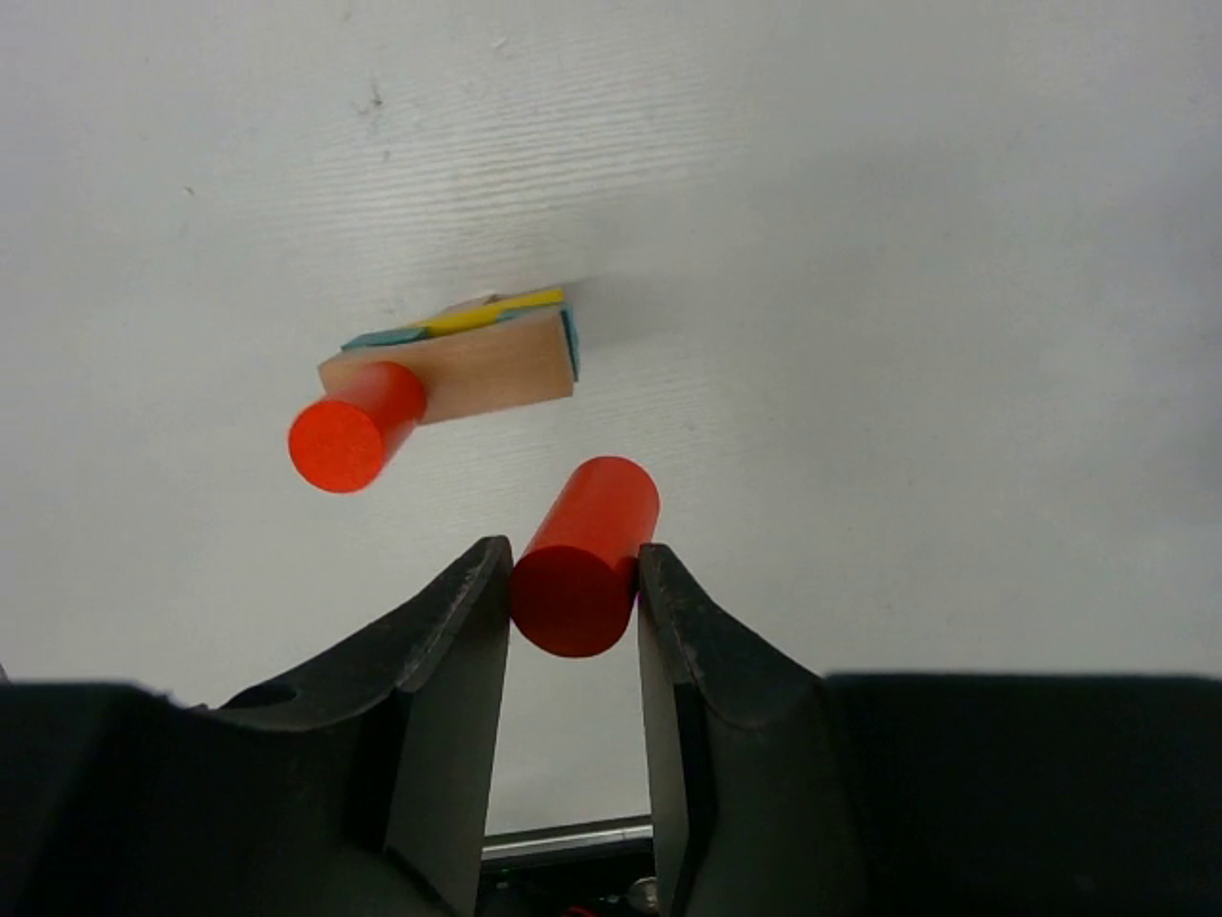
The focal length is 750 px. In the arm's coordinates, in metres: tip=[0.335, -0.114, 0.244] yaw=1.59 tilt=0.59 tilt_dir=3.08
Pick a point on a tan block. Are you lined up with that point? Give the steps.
Tan block: at (468, 375)
Going straight down, the gripper lands at: (576, 555)
Offset right in the picture ≈ -0.032 m
Offset up in the picture ≈ 0.021 m
Picture right, in the arm's axes = (cos(yaw), sin(yaw)) = (cos(1.59), sin(1.59)) = (-0.019, 1.000)
Picture up, in the arm's axes = (-sin(yaw), cos(yaw)) = (-1.000, -0.019)
Move = offset right × picture right + offset up × picture up = -0.032 × (-0.019, 1.000) + 0.021 × (-1.000, -0.019) = (-0.020, -0.032) m
New position = tip + move = (0.335, -0.114) + (-0.020, -0.032) = (0.315, -0.146) m
Length of the move = √((-0.020)² + (-0.032)²) = 0.038 m
Lined up (within 0.02 m)? 0.038 ≥ 0.02, so no
